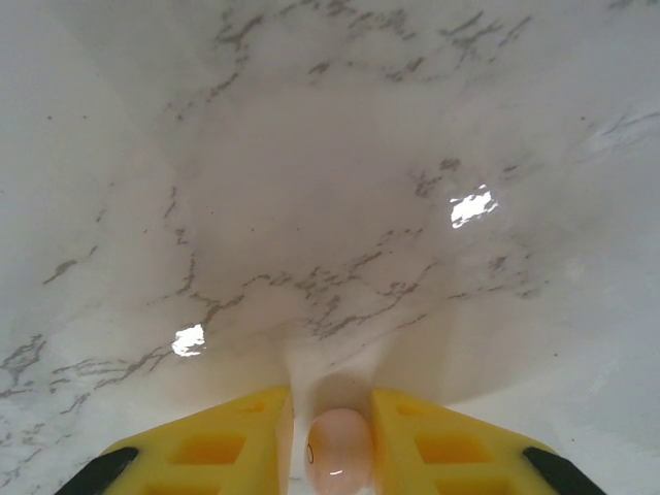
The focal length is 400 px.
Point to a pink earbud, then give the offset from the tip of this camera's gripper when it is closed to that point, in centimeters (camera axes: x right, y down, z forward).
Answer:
(338, 452), offset (0.1, 0.8, -0.8)

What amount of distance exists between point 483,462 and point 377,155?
0.167ft

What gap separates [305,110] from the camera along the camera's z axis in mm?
61

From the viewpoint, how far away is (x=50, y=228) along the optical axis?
0.228 ft

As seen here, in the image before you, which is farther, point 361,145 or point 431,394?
point 431,394

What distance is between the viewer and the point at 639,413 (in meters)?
0.098

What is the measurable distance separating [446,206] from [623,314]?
0.154 ft

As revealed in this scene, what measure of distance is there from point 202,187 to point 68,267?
3.1 centimetres

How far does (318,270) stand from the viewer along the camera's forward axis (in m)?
0.075

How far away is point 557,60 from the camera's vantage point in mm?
58

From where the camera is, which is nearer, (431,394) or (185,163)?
(185,163)

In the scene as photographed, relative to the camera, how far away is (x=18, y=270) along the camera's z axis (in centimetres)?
7.4

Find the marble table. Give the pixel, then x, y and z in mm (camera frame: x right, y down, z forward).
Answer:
(309, 155), at (-3, -15, 64)

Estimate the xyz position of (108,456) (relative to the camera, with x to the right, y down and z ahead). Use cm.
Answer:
(-3.4, 3.2, 6.1)

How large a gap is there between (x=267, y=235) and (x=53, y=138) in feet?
0.120

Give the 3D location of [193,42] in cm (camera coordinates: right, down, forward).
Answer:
(-1.9, -2.9, 5.6)

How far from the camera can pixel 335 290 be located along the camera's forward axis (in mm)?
77

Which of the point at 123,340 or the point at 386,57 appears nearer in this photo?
the point at 386,57

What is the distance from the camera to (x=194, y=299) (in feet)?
0.255
